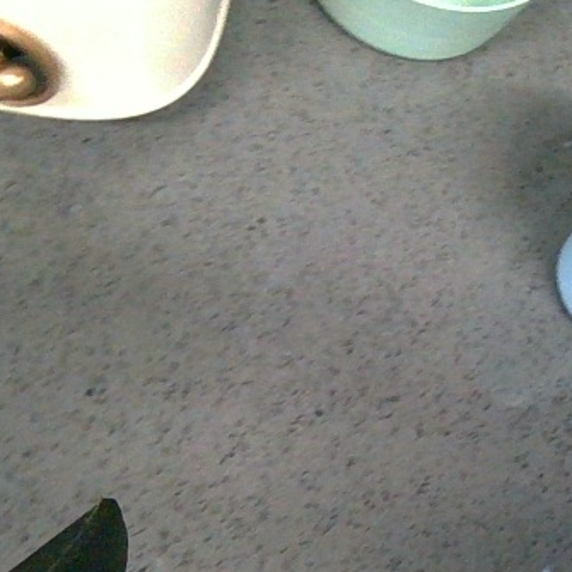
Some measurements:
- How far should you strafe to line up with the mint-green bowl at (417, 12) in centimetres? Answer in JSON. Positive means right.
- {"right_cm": 2.5}
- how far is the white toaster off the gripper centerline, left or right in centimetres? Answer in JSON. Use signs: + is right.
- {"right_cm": -9.4}
